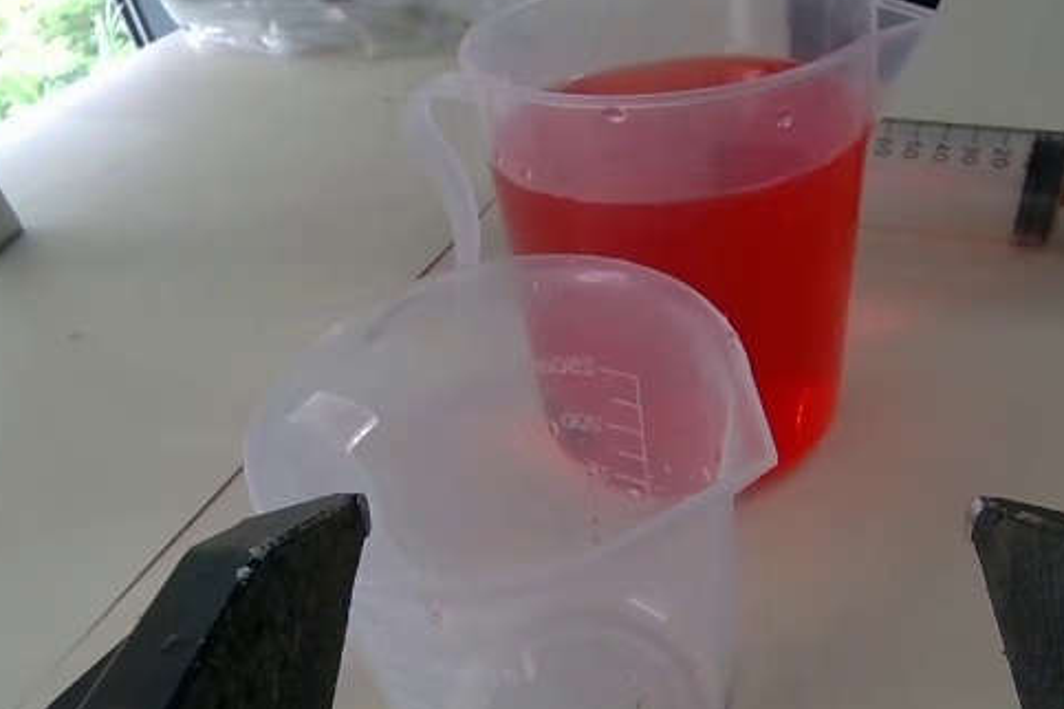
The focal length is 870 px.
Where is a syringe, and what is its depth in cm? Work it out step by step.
Location: (943, 177)
Opposite edges: (1019, 243), (1028, 131)
Span in the image = √((1028 − 1019)² + (243 − 131)²) = 112 px
Real span ≈ 3.5 cm
Distance from the camera = focal length × real span / span in the image = 870 × 3.5 / 112 = 27.2 cm
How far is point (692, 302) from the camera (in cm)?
14.5
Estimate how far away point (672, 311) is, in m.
0.149
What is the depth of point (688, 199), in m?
0.173
